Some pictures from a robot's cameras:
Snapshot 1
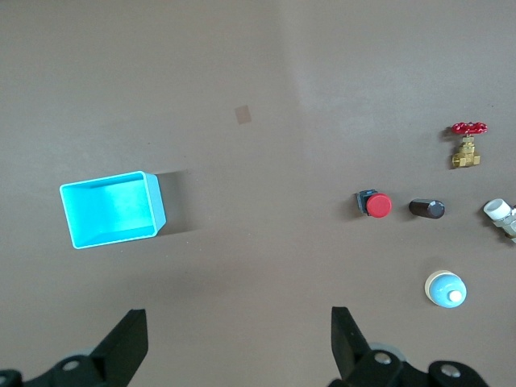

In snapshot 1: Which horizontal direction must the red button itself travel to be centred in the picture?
Left.

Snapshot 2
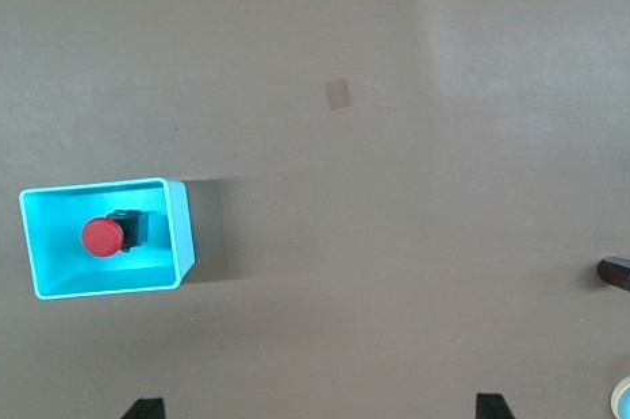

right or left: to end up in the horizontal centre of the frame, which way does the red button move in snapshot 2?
Right.

